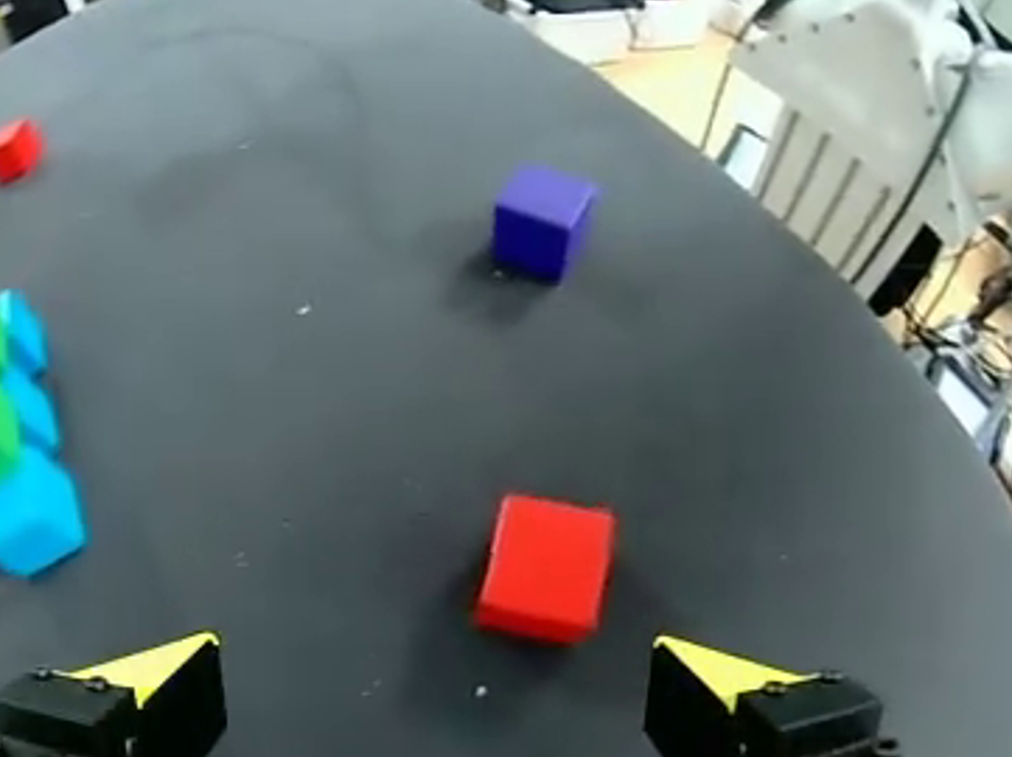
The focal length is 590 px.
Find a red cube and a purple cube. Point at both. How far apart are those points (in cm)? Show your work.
Red cube: pixel (553, 545), depth: about 14.8 cm
Purple cube: pixel (539, 214), depth: about 20.2 cm
Difference across the image: about 10.8 cm
Depth difference = 20.2 - 14.8 = 5.4 cm
Distance = sqrt(difference across the image^2 + depth difference^2) = sqrt(10.8^2 + 5.4^2) = 12.1 cm
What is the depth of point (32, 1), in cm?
136.9
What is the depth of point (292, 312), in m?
0.224
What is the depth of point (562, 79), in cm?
30.2
